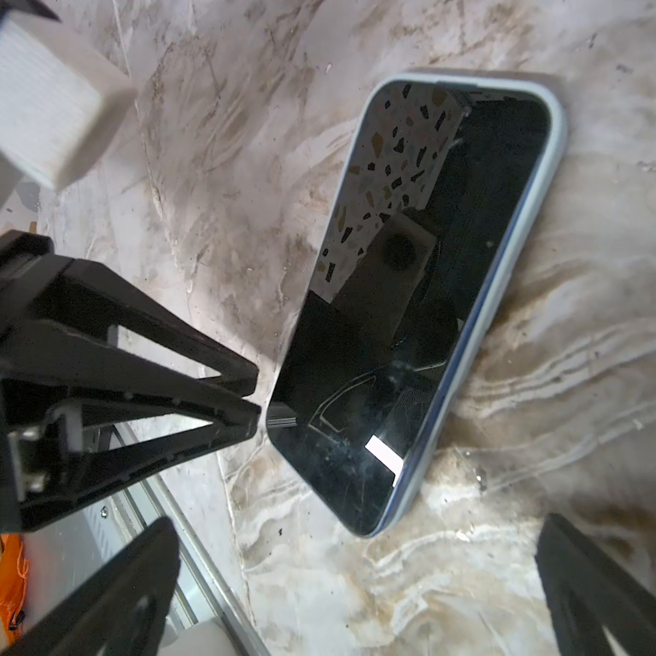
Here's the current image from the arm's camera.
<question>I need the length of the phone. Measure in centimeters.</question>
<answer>15.1</answer>
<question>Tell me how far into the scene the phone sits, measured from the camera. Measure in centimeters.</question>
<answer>11.9</answer>
